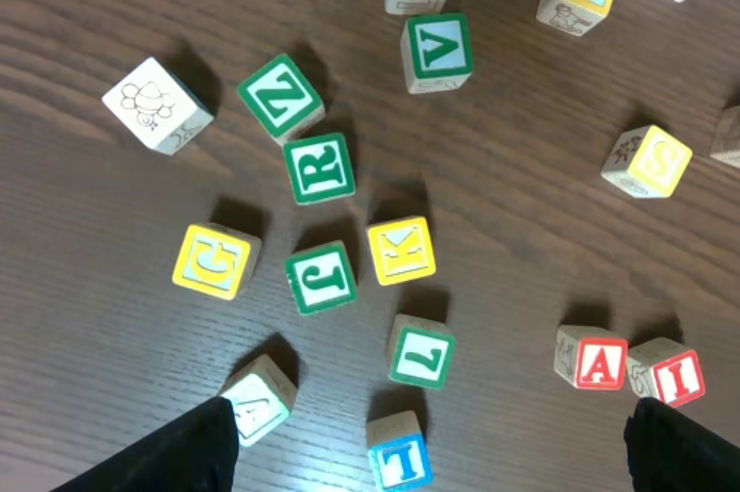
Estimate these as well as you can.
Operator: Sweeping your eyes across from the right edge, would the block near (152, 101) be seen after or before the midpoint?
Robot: After.
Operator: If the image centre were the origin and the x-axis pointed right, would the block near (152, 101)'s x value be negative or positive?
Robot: Negative.
